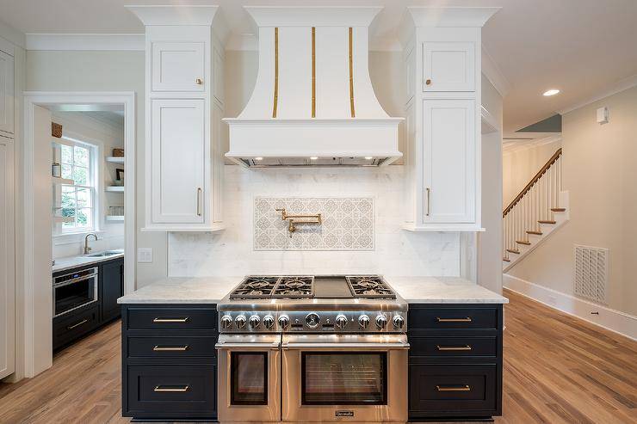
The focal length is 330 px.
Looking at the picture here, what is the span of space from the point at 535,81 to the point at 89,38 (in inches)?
169

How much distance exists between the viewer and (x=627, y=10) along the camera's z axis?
237 centimetres

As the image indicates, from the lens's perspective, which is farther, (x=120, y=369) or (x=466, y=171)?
(x=120, y=369)

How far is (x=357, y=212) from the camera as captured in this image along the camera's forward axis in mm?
2725

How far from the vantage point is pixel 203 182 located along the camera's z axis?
93.6 inches

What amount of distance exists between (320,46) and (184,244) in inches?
72.9

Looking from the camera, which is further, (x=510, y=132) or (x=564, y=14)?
(x=510, y=132)

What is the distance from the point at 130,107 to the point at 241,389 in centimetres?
230

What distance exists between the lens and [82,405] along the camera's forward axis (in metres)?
2.40

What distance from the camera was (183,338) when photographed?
2.10 m

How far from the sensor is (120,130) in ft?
16.7

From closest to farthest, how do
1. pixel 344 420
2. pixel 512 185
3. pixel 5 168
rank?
1. pixel 344 420
2. pixel 5 168
3. pixel 512 185

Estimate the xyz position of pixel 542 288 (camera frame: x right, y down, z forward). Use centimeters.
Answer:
(345, 118, 514)

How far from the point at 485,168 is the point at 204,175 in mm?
3217

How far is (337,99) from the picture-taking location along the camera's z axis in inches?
92.0

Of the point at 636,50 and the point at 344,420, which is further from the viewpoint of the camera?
the point at 636,50

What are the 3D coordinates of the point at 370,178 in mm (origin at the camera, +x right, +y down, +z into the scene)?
(424, -273, 2719)

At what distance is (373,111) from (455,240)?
128 cm

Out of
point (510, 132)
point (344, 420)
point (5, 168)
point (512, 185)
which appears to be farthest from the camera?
point (512, 185)

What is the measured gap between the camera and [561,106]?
14.9 feet

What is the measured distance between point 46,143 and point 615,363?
214 inches

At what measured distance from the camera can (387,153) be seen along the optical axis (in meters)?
2.16

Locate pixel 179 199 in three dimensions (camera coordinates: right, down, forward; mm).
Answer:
(-990, -92, 2381)
